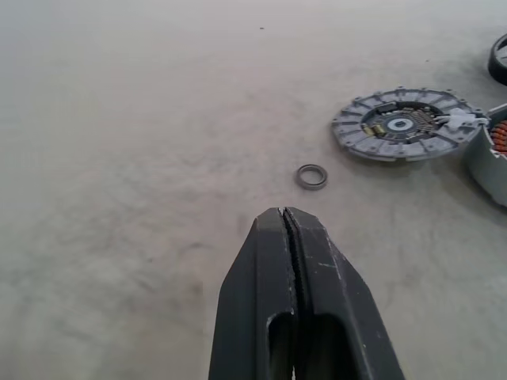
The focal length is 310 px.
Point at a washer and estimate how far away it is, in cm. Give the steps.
Location: (310, 176)
Opposite edges: (295, 177), (327, 177)
Apparent size = 327 - 295 = 32 px
Physical size ≈ 1.9 cm
Depth = focal length * physical size / apparent size = 310 * 1.9 / 32 = 18.4 cm
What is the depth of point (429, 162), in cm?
19.9
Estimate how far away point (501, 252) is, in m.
0.154
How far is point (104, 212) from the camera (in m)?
0.179
